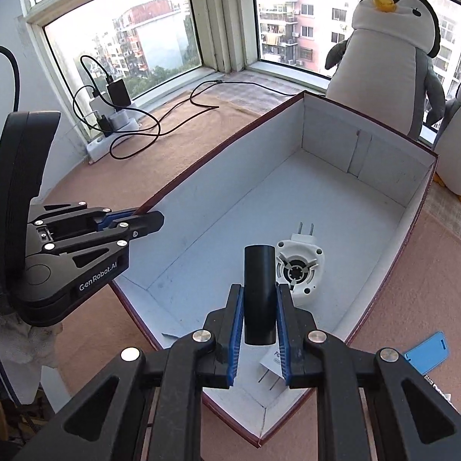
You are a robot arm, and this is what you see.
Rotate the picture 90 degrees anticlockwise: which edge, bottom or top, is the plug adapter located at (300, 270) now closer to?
top
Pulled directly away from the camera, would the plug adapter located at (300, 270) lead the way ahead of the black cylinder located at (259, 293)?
yes
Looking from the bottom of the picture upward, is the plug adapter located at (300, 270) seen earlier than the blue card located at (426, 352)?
no
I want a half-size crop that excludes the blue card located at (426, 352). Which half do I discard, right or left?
right
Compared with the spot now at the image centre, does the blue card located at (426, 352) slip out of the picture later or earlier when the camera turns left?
earlier
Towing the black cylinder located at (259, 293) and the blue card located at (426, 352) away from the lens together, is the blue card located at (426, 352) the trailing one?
no
